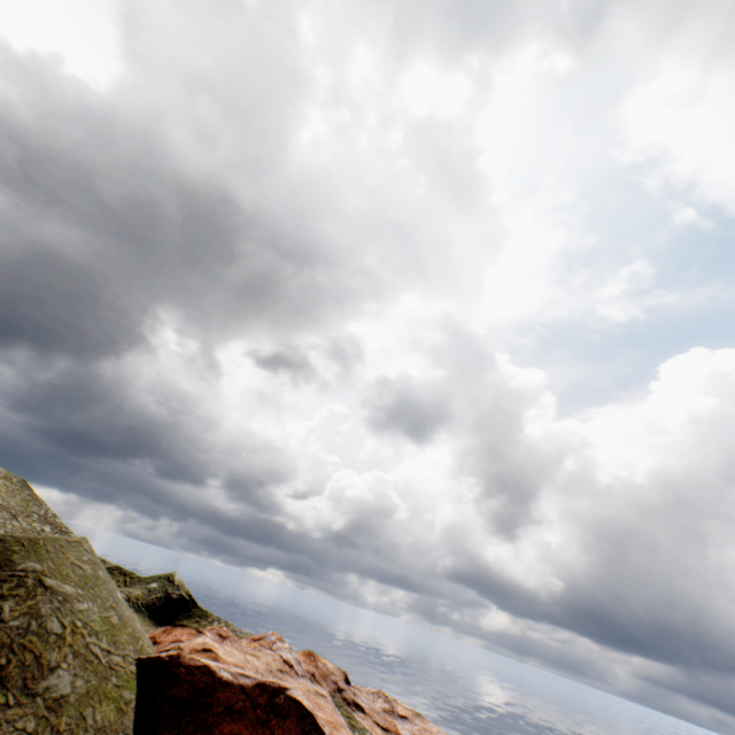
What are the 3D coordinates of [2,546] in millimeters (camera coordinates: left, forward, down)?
(21627, 21797, 10592)

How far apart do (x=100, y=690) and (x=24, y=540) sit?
10.4 metres

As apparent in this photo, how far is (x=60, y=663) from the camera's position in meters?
18.4

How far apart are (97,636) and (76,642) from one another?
155 cm

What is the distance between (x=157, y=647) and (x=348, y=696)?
21239mm

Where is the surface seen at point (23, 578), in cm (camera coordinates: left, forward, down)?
(1927, 2059, 1181)

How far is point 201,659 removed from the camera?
23312 millimetres

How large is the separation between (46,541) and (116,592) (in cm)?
599

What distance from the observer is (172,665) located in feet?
74.3

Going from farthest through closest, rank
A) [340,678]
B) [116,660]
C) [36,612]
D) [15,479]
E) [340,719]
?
[15,479] > [340,678] > [340,719] > [116,660] > [36,612]

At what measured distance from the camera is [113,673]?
20500 mm

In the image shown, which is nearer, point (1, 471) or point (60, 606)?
point (60, 606)

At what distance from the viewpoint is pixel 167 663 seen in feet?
74.7

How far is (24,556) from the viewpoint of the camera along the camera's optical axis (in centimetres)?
2183

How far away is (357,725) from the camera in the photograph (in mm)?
33594

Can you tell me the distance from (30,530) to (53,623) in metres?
34.2

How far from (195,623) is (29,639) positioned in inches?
964

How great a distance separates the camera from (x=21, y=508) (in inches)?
1822

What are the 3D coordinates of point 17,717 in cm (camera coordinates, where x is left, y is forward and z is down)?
(1503, 1580, 1503)

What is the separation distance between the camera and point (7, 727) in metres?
15.3

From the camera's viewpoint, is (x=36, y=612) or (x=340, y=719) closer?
(x=36, y=612)

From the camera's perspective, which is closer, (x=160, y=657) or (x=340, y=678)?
(x=160, y=657)

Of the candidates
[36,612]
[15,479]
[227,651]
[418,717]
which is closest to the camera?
[36,612]
